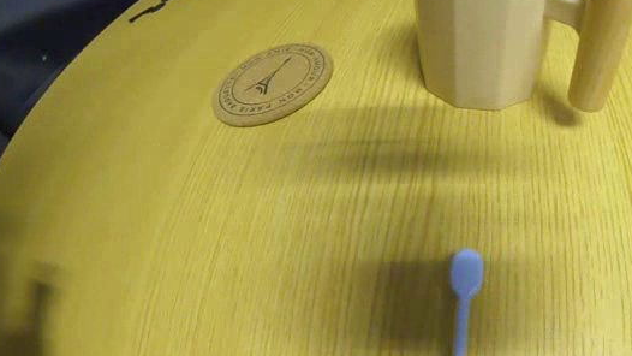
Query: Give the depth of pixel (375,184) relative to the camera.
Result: I'd estimate 192 millimetres.
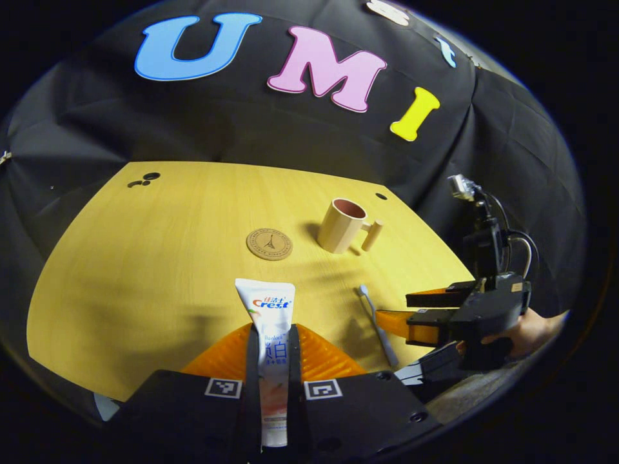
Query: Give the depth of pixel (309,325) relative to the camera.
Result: I'd estimate 282 millimetres.
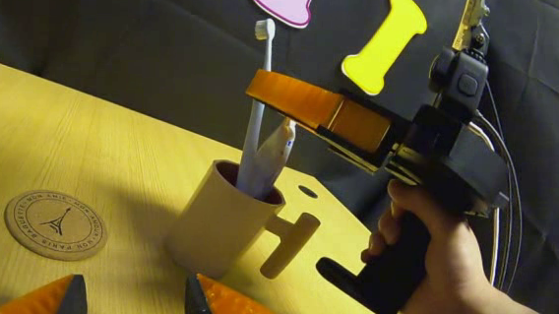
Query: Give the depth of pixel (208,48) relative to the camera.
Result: I'd estimate 553 millimetres.
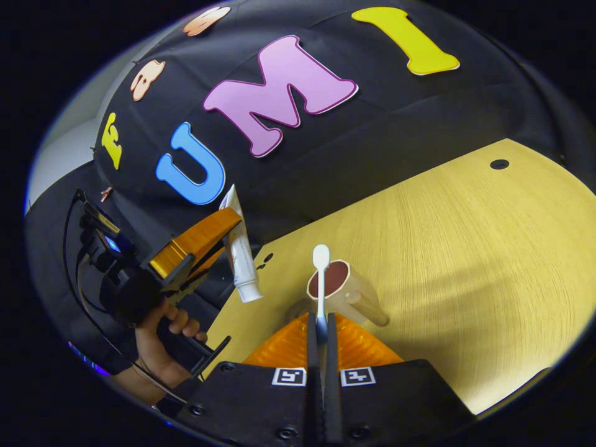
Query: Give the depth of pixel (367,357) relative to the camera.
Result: I'd estimate 75 millimetres.
